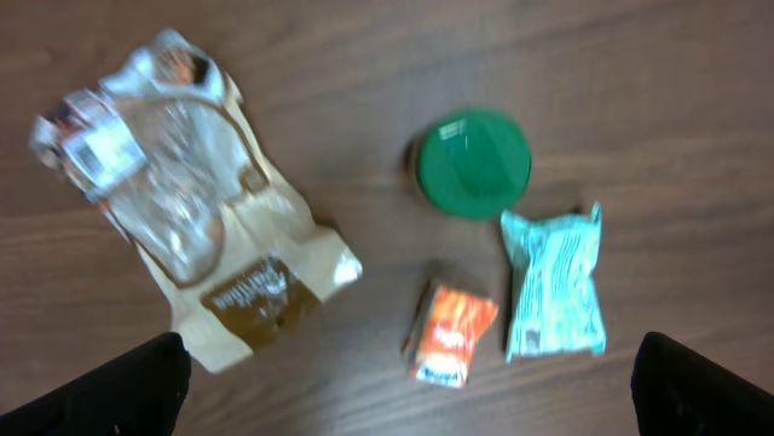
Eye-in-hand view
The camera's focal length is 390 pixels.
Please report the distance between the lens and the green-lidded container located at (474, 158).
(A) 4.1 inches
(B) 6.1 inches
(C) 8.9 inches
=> C
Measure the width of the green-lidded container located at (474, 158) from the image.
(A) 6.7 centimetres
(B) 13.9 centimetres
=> A
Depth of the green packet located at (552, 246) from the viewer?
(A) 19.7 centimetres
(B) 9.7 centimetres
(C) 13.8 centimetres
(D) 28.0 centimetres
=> D
